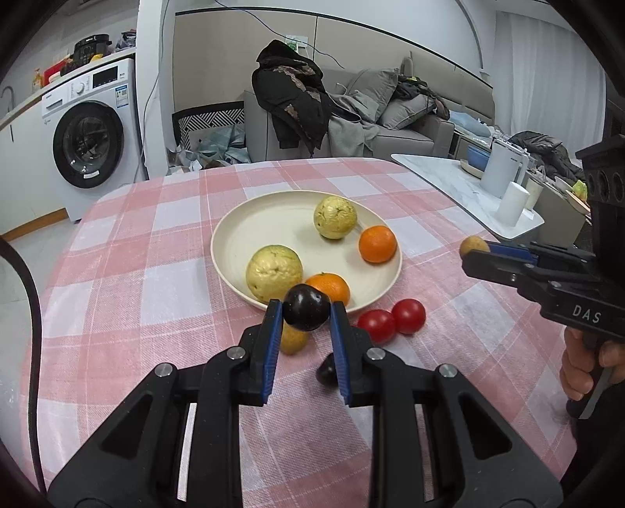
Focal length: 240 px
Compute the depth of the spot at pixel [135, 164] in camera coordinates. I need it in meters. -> 0.987 m.
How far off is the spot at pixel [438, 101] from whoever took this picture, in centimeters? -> 126.2 cm.
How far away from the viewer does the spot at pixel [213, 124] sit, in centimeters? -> That's 150.2 cm.
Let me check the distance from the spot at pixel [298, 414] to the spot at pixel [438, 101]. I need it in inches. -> ~72.1 in
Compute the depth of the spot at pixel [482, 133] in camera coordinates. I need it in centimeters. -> I'd say 169.4 cm.
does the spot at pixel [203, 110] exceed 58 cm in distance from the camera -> yes
